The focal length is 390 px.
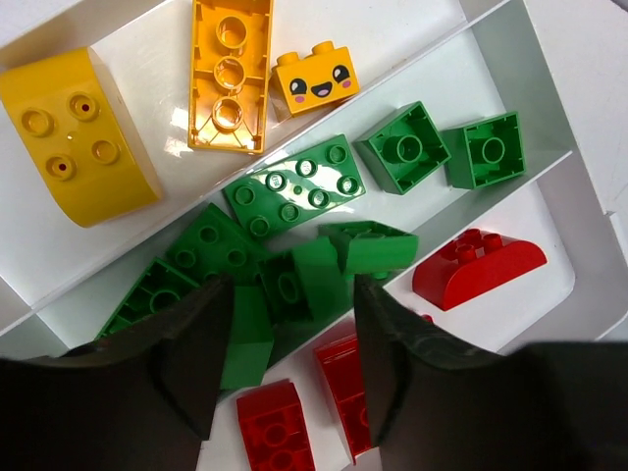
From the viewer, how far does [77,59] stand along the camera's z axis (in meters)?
0.13

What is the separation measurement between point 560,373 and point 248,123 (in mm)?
157

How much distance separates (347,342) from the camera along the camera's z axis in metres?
0.20

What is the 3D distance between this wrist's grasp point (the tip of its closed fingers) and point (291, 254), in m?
0.02

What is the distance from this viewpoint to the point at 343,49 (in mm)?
157

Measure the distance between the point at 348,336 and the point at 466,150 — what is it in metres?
0.11

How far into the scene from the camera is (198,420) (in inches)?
4.13

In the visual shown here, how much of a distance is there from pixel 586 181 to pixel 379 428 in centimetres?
17.7

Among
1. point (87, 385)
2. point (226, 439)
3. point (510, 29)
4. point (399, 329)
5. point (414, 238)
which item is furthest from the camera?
point (226, 439)

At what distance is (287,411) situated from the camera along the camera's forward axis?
19.1 cm

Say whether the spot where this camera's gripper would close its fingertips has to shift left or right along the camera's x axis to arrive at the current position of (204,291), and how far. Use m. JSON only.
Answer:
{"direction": "left", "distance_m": 0.026}

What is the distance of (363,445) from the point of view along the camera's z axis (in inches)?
7.22

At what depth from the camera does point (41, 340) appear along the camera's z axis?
16.9cm

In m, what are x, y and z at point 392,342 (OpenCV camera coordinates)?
(0.018, 0.022, 0.083)

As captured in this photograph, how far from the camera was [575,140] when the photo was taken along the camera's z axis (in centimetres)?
18.6

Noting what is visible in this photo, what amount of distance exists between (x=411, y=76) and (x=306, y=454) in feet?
0.67

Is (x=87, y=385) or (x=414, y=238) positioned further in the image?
(x=414, y=238)

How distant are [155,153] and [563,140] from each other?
0.20 metres

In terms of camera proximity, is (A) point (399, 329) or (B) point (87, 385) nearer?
(B) point (87, 385)

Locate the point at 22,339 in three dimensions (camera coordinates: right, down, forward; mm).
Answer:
(-119, 42, 159)

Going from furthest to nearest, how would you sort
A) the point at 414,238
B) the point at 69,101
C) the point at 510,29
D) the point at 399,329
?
the point at 510,29 > the point at 414,238 > the point at 69,101 > the point at 399,329

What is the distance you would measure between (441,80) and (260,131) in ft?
0.34

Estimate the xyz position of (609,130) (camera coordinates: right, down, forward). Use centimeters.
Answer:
(18.9, -6.7, 23.7)

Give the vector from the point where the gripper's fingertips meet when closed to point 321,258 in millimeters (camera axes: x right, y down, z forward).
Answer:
(12, -8, 18)

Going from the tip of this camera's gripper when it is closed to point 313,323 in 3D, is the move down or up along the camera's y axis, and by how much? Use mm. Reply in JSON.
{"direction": "down", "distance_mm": 23}

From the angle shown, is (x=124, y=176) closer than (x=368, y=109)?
Yes

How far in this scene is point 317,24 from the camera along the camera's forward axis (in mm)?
182
